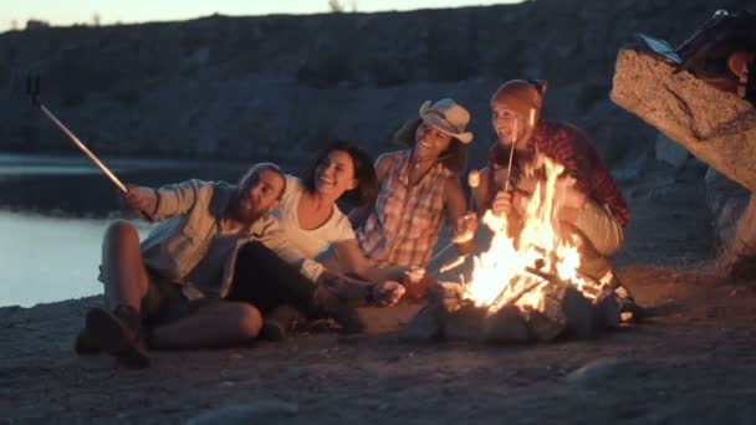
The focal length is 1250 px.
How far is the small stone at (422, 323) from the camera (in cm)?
621.9
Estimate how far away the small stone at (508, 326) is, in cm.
598.8
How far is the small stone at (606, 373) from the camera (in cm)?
483.6
